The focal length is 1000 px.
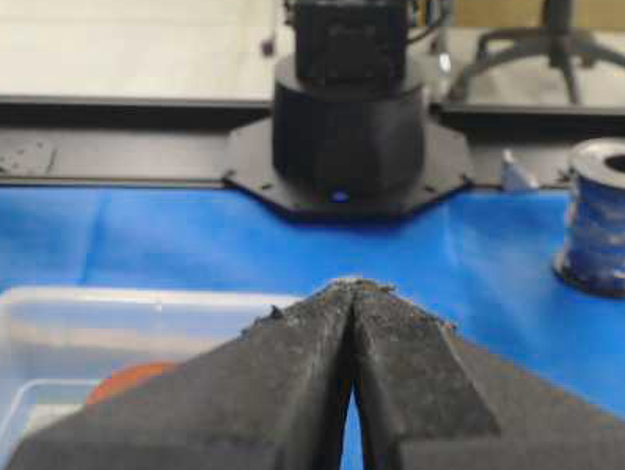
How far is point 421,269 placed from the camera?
707 millimetres

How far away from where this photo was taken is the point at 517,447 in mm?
90

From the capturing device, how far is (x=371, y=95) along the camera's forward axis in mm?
736

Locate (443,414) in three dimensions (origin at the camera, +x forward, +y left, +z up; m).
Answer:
(0.100, -0.013, -0.018)

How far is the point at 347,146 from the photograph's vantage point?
0.750 metres

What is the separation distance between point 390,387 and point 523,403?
0.016m

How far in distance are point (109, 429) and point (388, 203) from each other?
26.49 inches

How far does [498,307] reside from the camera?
0.666 metres

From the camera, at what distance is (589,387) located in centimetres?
58.8

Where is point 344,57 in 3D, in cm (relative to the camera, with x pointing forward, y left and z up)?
(73.4, -2.4, 12.9)

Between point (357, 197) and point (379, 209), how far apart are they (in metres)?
0.024

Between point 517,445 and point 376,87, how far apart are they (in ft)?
2.193

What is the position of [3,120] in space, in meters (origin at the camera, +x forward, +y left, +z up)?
(0.950, 0.289, 0.107)

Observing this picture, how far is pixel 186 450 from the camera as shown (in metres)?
0.093

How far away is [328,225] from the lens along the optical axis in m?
0.763

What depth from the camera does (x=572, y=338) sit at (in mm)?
633

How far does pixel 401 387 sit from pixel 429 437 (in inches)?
0.62

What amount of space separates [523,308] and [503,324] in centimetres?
2.6
